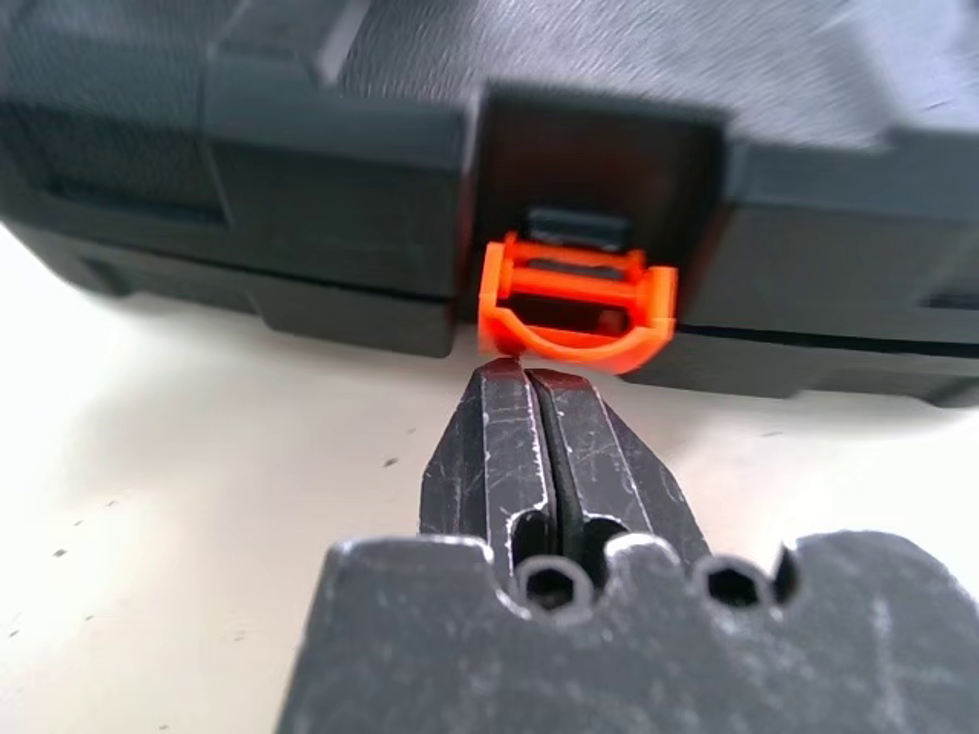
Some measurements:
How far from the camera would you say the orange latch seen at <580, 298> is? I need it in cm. 9.0 cm or so.
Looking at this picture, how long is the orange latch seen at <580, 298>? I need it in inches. It measures roughly 1.2 in.
